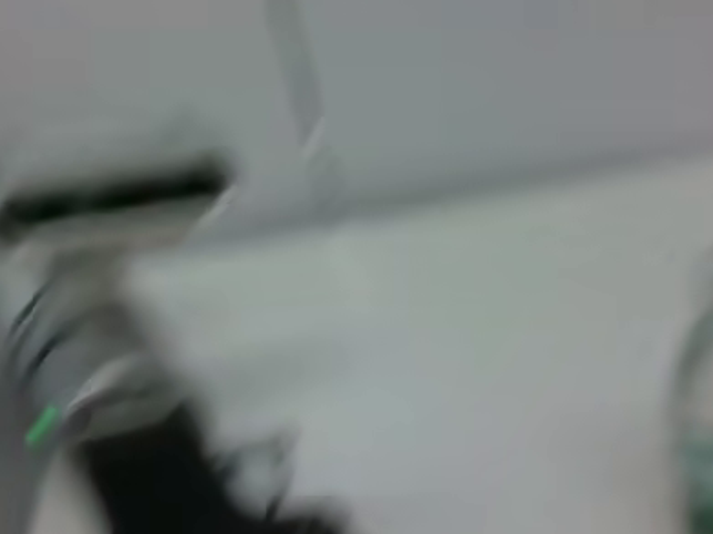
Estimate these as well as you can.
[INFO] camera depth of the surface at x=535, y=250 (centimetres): 69.5
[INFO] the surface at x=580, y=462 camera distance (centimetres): 51.3
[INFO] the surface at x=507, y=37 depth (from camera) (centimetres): 79.8
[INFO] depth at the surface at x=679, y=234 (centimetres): 68.3
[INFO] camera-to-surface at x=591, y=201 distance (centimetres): 74.2
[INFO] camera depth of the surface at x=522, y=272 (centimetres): 67.4
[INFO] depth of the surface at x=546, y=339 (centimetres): 60.6
